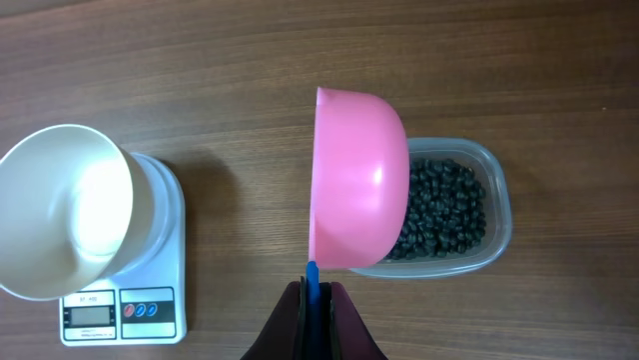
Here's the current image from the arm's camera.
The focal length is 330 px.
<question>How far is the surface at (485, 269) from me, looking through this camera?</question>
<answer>I'd estimate 335 mm.</answer>
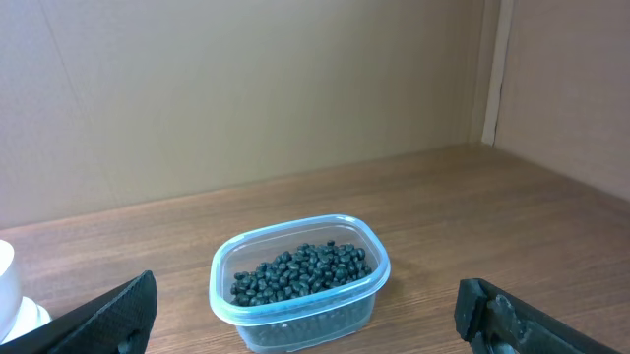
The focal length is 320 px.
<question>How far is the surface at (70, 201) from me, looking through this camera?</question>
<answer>I'd estimate 575 mm.</answer>
